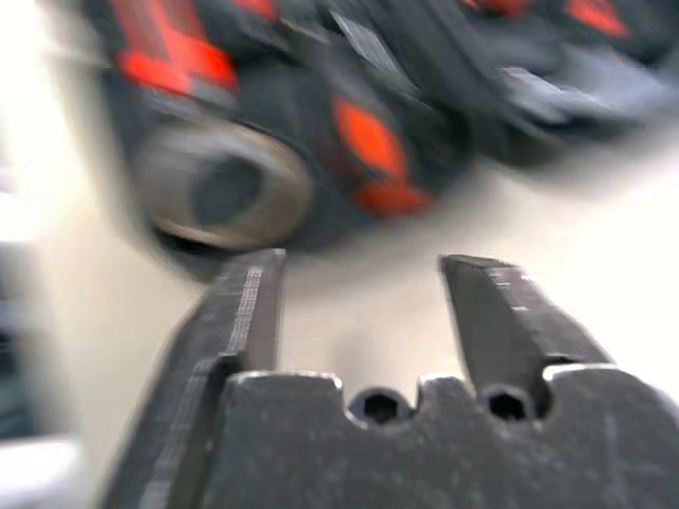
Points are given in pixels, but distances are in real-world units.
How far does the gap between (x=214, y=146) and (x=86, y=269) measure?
6.6 centimetres

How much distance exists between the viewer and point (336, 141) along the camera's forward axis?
0.163 metres

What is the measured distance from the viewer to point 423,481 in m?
0.046

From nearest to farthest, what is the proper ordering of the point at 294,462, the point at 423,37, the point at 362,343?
the point at 294,462
the point at 362,343
the point at 423,37

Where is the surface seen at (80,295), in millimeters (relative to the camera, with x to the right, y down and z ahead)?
(-92, 15, 150)

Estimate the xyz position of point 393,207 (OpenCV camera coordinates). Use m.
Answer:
(0.023, -0.018, 0.161)

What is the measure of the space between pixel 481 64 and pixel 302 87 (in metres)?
0.078

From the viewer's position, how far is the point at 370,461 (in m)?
0.048

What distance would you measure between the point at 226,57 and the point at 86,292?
11.5 cm

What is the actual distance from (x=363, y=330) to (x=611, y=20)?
20.7 centimetres

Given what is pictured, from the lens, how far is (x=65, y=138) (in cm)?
17.9

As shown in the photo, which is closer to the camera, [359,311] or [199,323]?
[199,323]

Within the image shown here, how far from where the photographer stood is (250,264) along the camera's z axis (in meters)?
0.085

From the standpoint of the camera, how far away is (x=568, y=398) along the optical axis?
0.056m

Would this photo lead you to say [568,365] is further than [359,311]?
No

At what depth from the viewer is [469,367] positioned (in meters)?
0.089

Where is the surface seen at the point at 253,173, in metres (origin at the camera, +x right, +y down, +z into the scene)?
(-0.030, -0.029, 0.154)

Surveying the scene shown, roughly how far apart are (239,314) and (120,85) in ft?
0.488

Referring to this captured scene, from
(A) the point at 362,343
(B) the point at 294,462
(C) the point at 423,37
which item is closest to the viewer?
(B) the point at 294,462

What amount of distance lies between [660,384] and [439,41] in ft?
0.517

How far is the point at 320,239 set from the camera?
0.158 meters

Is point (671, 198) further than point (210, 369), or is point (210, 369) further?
point (671, 198)

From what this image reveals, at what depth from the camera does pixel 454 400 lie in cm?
5.5
